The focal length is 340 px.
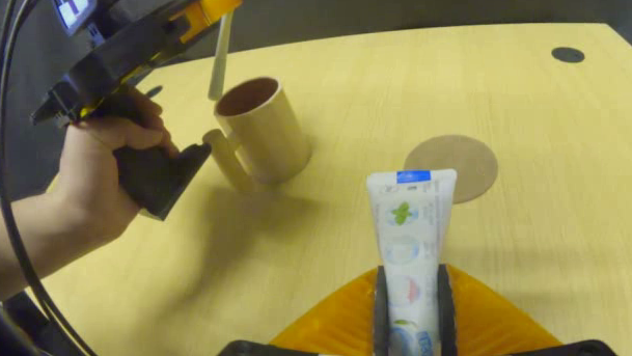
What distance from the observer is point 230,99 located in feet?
1.06

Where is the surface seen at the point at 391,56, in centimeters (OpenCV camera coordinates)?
(11.0, -21.0, 47.0)

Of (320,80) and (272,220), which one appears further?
(320,80)

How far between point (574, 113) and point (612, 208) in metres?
0.15

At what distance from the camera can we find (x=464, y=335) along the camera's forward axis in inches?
3.44

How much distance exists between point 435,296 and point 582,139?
0.873 feet

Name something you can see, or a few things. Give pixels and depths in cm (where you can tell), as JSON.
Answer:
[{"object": "white toothpaste tube", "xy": [408, 233], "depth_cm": 13.8}, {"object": "tan cup", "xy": [263, 129], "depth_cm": 29.5}, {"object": "round brown coaster", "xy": [455, 158], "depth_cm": 29.4}, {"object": "toothbrush", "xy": [225, 22]}, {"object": "wooden desktop", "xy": [583, 199], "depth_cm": 21.3}]

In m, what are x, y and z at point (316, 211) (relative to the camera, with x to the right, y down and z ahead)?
(-0.001, 0.034, 0.307)

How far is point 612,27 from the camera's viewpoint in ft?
1.16

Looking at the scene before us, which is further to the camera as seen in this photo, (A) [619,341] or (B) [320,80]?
(B) [320,80]

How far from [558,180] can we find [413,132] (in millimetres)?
160

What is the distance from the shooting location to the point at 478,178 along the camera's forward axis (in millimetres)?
269

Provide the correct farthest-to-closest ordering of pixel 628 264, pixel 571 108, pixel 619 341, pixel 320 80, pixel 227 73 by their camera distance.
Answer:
pixel 227 73
pixel 320 80
pixel 571 108
pixel 628 264
pixel 619 341

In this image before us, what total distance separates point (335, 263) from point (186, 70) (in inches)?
25.19

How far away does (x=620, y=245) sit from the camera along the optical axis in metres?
0.17

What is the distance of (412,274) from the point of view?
13.1 centimetres

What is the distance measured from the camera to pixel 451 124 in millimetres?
327

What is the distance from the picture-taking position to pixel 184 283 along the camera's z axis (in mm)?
294
